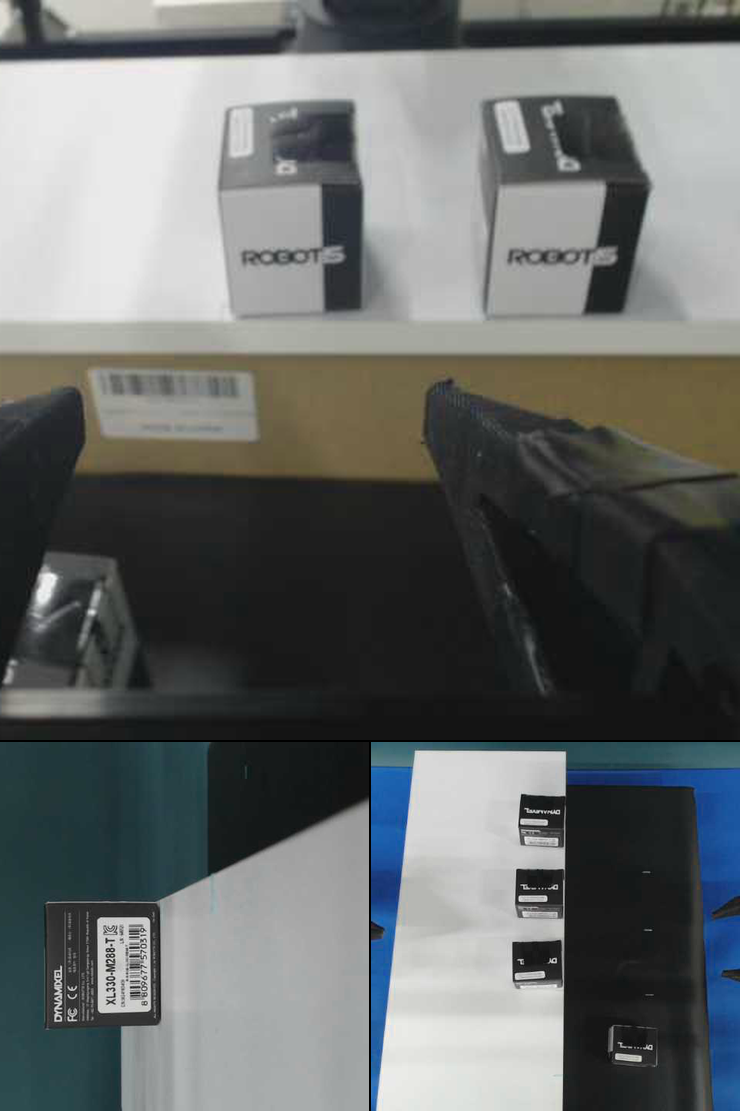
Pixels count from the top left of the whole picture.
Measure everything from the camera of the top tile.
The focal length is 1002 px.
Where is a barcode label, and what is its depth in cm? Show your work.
Position in the image: (172, 403)
Edge pixels: (92, 405), (256, 405)
Apparent span = 256 - 92 = 164 px
True span ~ 7.1 cm
Depth = focal length * true span / apparent span = 1002 * 7.1 / 164 = 43.4 cm
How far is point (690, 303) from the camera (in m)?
0.351
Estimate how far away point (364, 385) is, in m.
0.409
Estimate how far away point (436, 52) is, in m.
0.500
